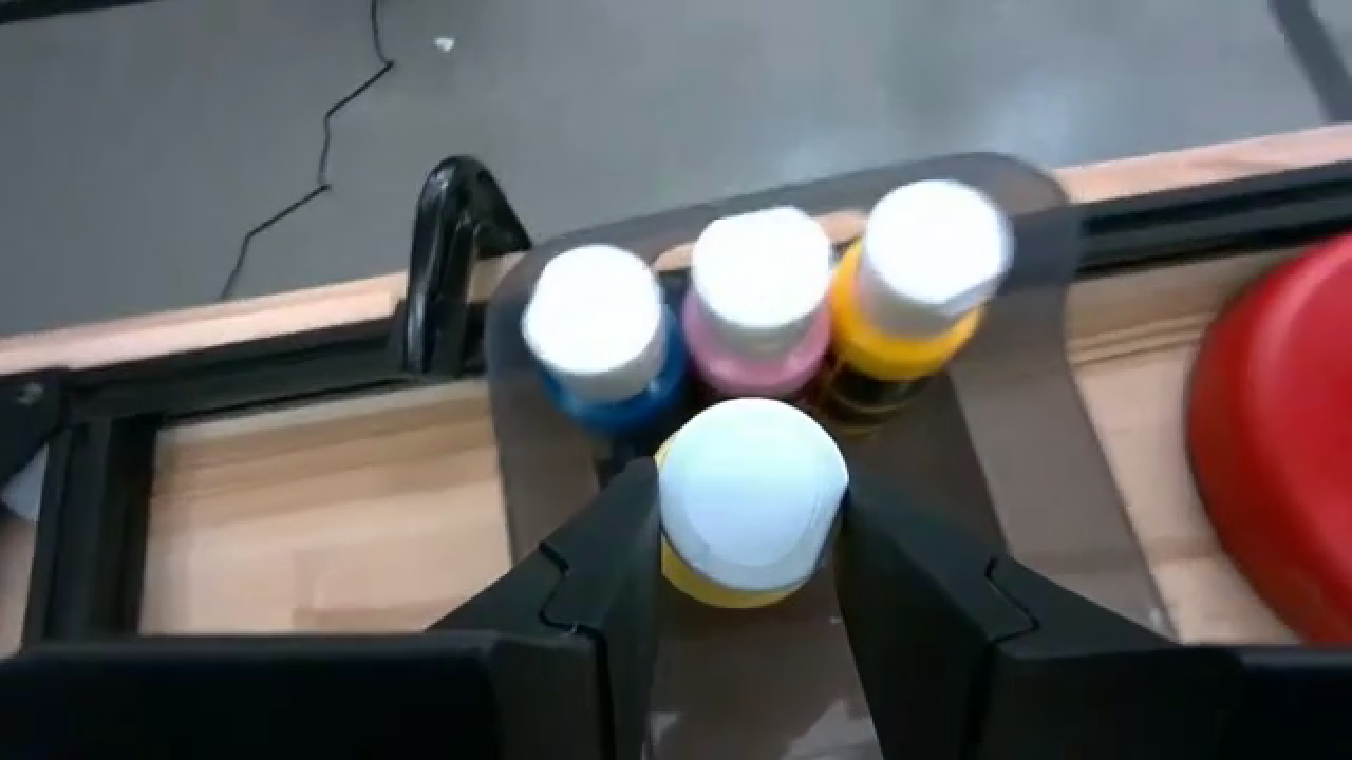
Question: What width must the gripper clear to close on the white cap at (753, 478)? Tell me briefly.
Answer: From the image, the width of the white cap at (753, 478) is estimated at 25 mm.

